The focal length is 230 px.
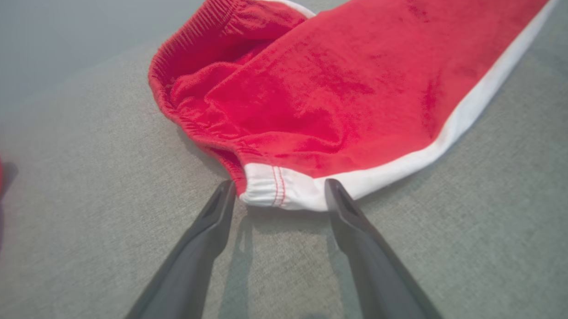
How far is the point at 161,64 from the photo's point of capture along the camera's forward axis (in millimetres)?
141

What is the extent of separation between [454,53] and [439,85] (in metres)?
0.030

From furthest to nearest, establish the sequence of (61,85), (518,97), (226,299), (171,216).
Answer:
(61,85) > (518,97) > (171,216) > (226,299)

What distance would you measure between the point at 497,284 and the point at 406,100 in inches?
4.39

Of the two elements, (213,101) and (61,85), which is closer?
(213,101)

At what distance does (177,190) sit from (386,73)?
15.2 centimetres

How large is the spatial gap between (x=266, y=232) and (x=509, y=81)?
0.220 m

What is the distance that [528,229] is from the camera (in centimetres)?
11.5

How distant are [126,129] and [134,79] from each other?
0.076 meters

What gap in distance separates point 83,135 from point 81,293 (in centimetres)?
12.5

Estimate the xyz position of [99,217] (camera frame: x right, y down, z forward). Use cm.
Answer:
(-11.1, 3.5, 13.2)

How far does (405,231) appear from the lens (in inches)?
4.66

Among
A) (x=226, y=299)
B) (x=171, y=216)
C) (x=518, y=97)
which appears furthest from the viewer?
(x=518, y=97)

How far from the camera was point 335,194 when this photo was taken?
0.091 m

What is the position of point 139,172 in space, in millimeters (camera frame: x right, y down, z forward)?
(-96, 9, 148)

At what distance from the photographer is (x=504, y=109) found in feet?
0.517

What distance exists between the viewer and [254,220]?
125 mm

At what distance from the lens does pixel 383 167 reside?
121 millimetres

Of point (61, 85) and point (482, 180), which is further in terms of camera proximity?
point (61, 85)

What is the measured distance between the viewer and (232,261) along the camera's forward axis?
11.4 cm

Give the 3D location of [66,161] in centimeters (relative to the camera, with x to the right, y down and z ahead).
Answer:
(-16.1, 0.1, 16.2)

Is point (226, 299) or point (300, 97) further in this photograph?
point (300, 97)

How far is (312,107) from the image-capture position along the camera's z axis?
0.465 ft
